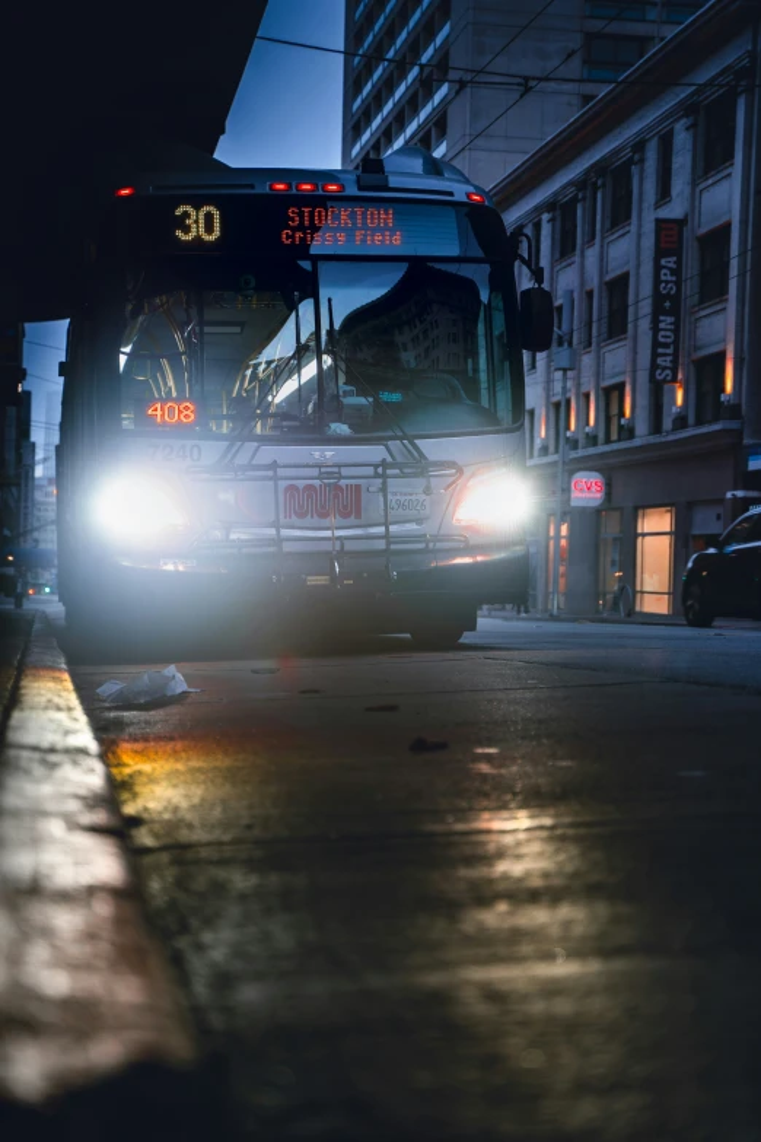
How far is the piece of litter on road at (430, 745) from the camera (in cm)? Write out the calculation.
Endpoints: (409, 746), (448, 745)
Real size ≈ 13.7 cm
Size in pixels = √((448 - 409)² + (746 - 745)²) = 39 px
Focal length ≈ 1430 px
Distance from the camera = focal length × real size / size in pixels = 1430 × 13.7 / 39 = 502.3 cm
